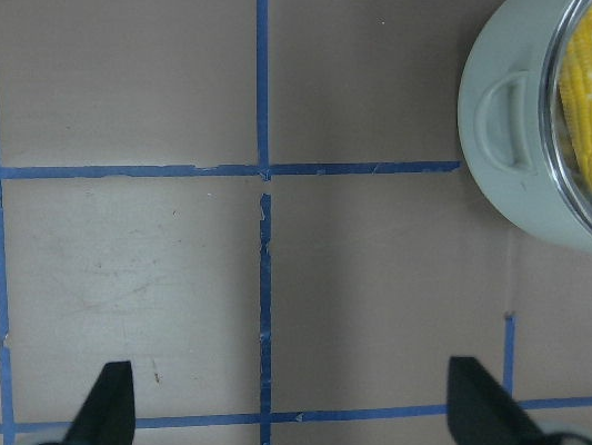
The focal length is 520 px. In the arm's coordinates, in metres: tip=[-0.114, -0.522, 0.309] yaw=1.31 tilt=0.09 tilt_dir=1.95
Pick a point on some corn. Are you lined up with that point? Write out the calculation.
Corn: at (580, 65)
Spot straight below the gripper: (236, 229)
Error right in the image ≈ 0.262 m
Error up in the image ≈ 0.131 m
Image right, in the arm's axes = (cos(yaw), sin(yaw)) = (cos(1.31), sin(1.31)) = (0.258, 0.966)
Image up, in the arm's axes = (-sin(yaw), cos(yaw)) = (-0.966, 0.258)
Move = error right × image right + error up × image up = 0.262 × (0.258, 0.966) + 0.131 × (-0.966, 0.258) = (-0.059, 0.287) m
Goal = tip + move = (-0.114, -0.522) + (-0.059, 0.287) = (-0.173, -0.235) m
Length of the move = √((-0.059)² + 0.287²) = 0.293 m
Lined up (within 0.02 m)? 0.293 ≥ 0.02, so no
